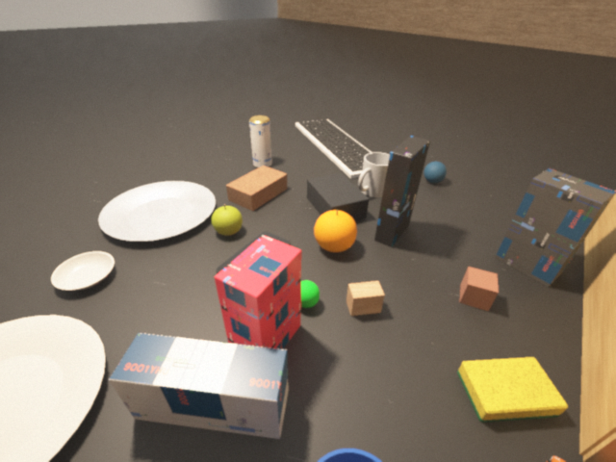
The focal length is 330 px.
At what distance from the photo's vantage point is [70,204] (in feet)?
2.495

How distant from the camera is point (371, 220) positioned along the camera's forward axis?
2.399 ft

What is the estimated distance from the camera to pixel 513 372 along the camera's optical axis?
420 mm

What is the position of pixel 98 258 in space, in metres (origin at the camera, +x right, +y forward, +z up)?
(-0.382, 0.599, -0.050)

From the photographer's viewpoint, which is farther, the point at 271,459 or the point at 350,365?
the point at 350,365

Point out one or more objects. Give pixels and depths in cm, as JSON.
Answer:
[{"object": "ball", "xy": [435, 172], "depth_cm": 84.0}, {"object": "box", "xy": [262, 295], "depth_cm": 35.8}, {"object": "sponge", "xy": [510, 390], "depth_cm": 40.1}, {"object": "keyboard", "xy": [336, 145], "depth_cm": 103.2}]

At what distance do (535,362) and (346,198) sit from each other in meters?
0.424

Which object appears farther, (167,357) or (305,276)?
(305,276)

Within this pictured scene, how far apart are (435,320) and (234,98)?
1329 millimetres

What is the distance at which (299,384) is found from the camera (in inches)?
16.88

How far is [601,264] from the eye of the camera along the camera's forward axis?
547 mm

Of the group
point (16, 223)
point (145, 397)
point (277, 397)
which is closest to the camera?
point (277, 397)

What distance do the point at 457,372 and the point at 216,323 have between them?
0.352 meters

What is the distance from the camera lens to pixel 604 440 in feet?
1.125

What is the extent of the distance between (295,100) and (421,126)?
1.879 ft

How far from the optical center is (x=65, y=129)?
1140mm

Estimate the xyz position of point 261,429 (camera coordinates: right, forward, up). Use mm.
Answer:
(-52, 367, -223)

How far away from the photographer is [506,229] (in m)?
0.715
